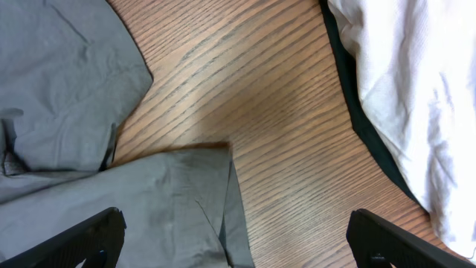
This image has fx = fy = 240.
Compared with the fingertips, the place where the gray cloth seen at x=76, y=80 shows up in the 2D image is higher.
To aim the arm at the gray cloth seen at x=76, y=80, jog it 16.3 centimetres left and 1.8 centimetres up.
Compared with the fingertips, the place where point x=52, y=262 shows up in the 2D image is lower.
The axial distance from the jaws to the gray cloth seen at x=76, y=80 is 17.1 centimetres.
